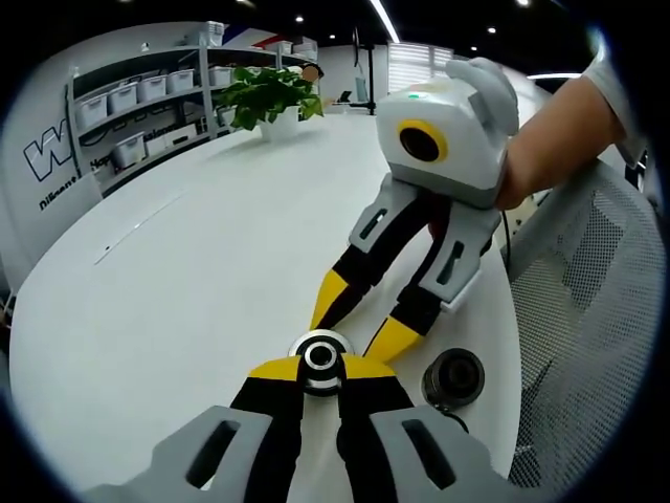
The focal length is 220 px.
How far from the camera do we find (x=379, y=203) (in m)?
0.15

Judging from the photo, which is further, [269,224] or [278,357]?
[269,224]

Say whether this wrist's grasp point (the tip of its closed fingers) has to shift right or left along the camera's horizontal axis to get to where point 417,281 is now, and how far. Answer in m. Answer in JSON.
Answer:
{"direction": "right", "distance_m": 0.045}

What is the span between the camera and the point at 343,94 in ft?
5.42

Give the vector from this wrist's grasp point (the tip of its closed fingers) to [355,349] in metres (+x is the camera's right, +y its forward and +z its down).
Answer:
(0.014, 0.032, 0.008)

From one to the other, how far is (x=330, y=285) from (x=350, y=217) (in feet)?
0.49

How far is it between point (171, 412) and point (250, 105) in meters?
0.78

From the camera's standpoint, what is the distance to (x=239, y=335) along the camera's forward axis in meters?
0.16

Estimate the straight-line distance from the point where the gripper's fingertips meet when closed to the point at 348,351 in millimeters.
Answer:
15

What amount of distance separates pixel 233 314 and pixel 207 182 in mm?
384

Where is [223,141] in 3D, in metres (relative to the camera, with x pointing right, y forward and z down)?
(-0.512, 0.874, -0.545)

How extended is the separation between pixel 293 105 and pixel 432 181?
28.42 inches

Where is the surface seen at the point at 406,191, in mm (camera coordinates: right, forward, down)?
(53, 144, -45)

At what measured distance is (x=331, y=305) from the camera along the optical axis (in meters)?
0.15

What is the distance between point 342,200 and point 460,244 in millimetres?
227

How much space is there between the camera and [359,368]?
0.297 ft

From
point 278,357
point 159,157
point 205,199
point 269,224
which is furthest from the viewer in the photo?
point 159,157

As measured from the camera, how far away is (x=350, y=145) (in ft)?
1.99

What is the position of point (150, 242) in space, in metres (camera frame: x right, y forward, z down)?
(-0.278, 0.259, -0.021)

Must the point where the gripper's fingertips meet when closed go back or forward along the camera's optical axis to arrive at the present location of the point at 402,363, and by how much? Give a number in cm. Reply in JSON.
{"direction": "forward", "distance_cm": 2.2}

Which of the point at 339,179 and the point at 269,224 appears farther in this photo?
the point at 339,179

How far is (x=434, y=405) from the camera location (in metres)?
0.11

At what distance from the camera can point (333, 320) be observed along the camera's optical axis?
155 mm

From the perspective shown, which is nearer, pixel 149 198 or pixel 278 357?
pixel 278 357

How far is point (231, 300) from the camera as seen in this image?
0.18 m

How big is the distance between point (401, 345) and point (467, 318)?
0.304 feet

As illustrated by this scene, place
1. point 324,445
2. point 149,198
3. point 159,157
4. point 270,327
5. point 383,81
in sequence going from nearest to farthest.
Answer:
point 324,445, point 270,327, point 149,198, point 159,157, point 383,81
